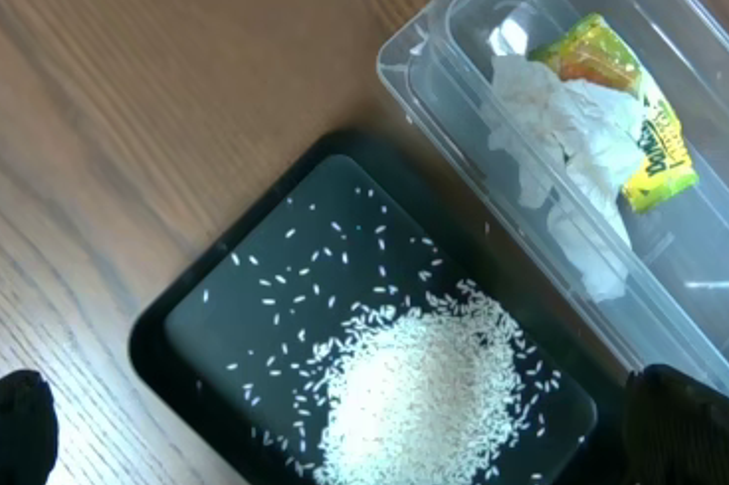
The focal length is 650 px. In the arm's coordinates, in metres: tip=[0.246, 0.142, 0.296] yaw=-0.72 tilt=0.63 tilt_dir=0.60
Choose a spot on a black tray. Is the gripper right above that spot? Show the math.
Black tray: pixel (205, 321)
Going straight down, the gripper lands at: (242, 303)
Error right in the picture: about -0.022 m
Error up in the picture: about -0.011 m
Picture right, in the arm's axes = (cos(yaw), sin(yaw)) = (cos(-0.72), sin(-0.72)) = (0.752, -0.659)
Picture up, in the arm's axes = (-sin(yaw), cos(yaw)) = (0.659, 0.752)
Move = error right * picture right + error up * picture up = -0.022 * (0.752, -0.659) + (-0.011) * (0.659, 0.752) = (-0.024, 0.006) m
Goal = tip + move = (0.246, 0.142) + (-0.024, 0.006) = (0.222, 0.148) m
Length of the move = sqrt((-0.024)^2 + 0.006^2) = 0.025 m
Lined up (within 0.02 m)? 0.025 >= 0.02, so no
